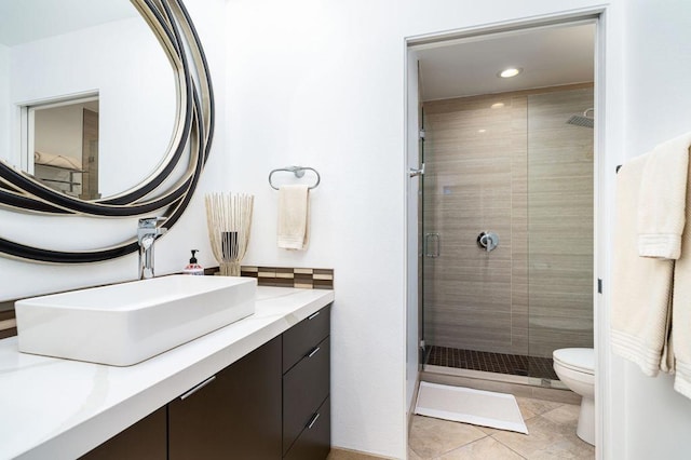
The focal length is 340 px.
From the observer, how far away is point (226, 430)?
0.90m

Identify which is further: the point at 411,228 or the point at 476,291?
the point at 476,291

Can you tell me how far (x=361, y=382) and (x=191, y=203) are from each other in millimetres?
1230

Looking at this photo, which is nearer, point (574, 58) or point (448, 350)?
point (574, 58)

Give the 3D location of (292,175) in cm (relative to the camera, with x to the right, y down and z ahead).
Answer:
(-29, -29, 184)

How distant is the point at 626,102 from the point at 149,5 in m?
2.02

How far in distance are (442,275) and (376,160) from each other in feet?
5.81

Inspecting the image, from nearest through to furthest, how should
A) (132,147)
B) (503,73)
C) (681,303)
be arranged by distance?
(681,303)
(132,147)
(503,73)

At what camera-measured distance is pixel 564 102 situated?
2.74 metres

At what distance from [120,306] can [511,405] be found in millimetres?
2357

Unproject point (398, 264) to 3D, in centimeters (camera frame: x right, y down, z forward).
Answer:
(26, 17, 168)

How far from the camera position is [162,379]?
0.70 metres

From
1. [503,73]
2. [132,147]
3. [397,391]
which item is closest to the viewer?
[132,147]

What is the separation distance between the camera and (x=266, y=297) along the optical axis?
1.56 meters

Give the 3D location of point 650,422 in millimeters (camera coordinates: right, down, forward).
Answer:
(1101, 696, 1229)

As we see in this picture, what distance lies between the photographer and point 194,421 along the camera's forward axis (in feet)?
2.62

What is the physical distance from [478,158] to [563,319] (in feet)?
4.85

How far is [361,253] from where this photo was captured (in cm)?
173

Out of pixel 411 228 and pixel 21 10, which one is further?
pixel 411 228

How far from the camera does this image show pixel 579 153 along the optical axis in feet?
8.76

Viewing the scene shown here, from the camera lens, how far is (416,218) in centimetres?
230

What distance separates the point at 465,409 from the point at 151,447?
2065mm

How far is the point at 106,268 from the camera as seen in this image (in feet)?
4.07
